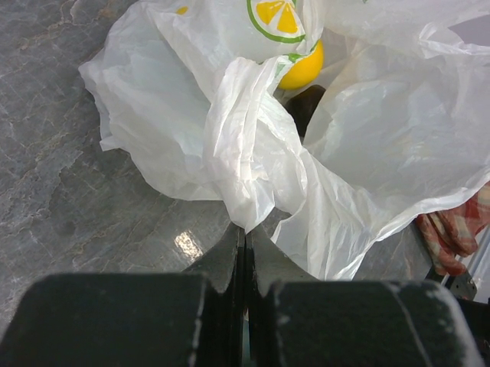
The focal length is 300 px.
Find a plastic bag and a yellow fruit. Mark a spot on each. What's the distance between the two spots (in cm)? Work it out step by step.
Plastic bag: at (400, 97), depth ≈ 27.2 cm
Yellow fruit: at (305, 70), depth ≈ 35.1 cm
Offset across the image ≈ 9.1 cm
Depth offset = 35.1 − 27.2 = 7.9 cm
Total distance = √(offset across the image² + depth offset²) = √(9.1² + 7.9²) = 12.1 cm
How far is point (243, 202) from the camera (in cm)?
12.1
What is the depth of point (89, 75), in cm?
26.4
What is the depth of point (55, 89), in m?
0.28
